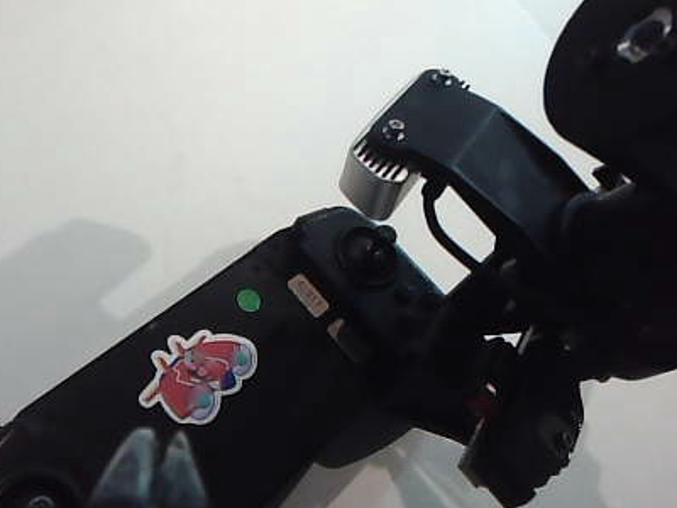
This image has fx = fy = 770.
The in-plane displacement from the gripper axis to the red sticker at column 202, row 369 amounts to 4 mm to the left and 134 mm down.
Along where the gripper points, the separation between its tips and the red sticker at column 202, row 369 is 155 mm.
